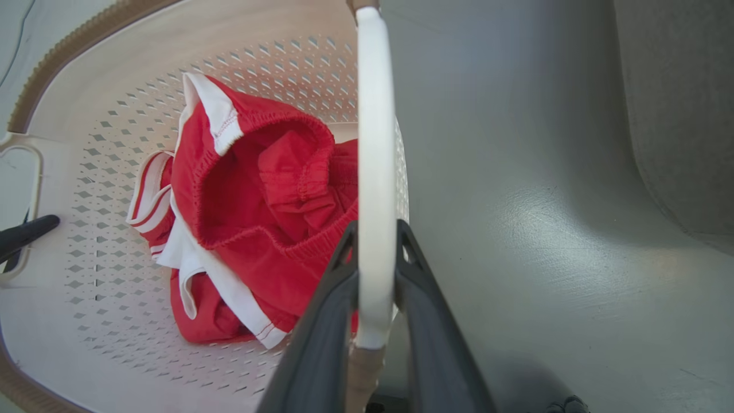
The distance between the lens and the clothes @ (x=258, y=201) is twenty centimetres.
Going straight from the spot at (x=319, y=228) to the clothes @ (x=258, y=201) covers six centimetres.
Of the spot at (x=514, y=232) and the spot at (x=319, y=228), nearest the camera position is the spot at (x=319, y=228).
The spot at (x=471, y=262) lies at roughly twenty-five centimetres from the camera.
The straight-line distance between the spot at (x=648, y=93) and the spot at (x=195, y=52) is thirty-one centimetres.
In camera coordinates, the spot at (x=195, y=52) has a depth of nineteen centimetres.
